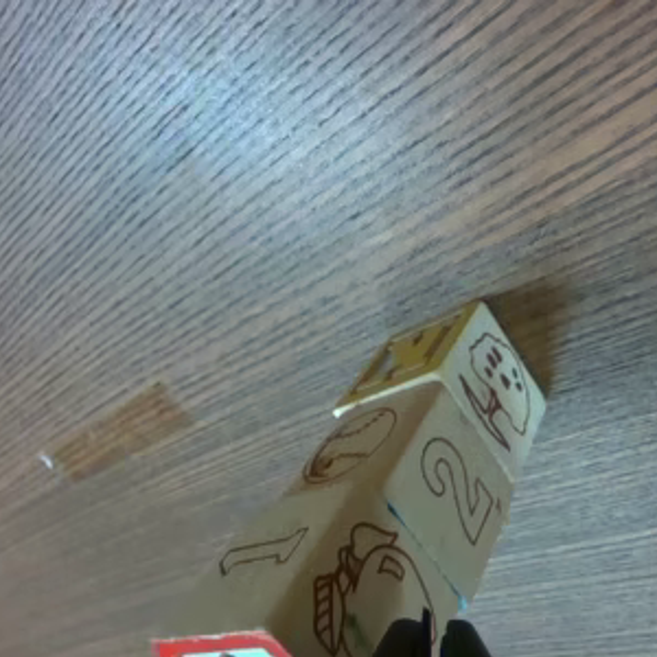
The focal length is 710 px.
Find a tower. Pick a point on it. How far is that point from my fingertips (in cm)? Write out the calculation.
Where the fingertips would meet: at (431, 653), depth: about 9.5 cm
Tower: at (395, 526), depth: about 11.4 cm
Ahead = object depth - fingertip depth = 11.4 - 9.5 = 1.9 cm
Right of the fingertips: about -0.6 cm
Down from the fingertips: about -1.3 cm
Distance = sqrt(ahead^2 + right^2 + down^2) = sqrt(1.9^2 + (-0.6)^2 + (-1.3)^2) = 2.4 cm
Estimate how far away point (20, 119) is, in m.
0.177
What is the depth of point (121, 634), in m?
0.339
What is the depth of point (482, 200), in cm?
14.5
